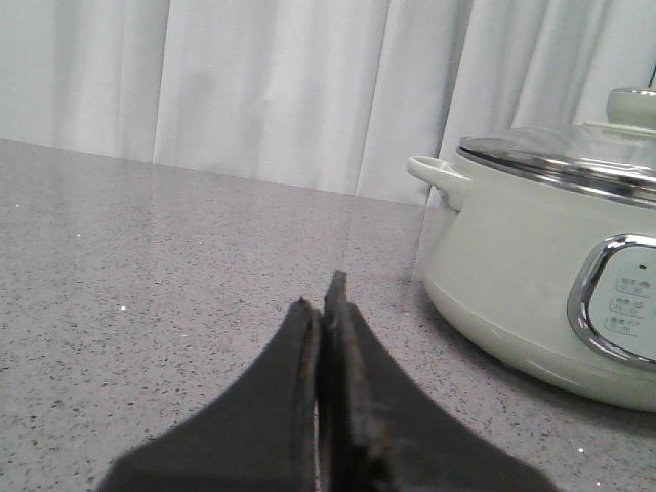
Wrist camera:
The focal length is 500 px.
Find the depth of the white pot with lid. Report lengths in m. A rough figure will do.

0.30 m

